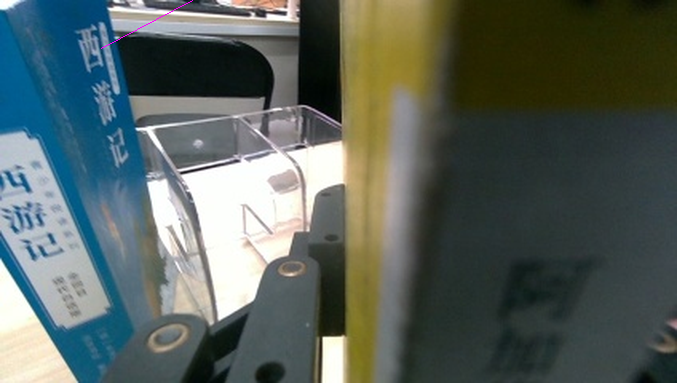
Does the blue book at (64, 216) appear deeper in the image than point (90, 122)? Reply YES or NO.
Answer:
NO.
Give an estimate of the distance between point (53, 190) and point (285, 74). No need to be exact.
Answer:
About 186 cm apart.
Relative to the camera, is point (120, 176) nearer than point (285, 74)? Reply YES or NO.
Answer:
YES.
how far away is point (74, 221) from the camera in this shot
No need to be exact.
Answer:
Somewhere near 13 cm.
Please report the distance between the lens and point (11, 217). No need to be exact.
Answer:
Point (11, 217) sits about 12 cm away.
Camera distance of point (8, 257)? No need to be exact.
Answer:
It's about 12 cm away.
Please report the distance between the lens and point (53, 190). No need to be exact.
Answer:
Depth: 12 cm.
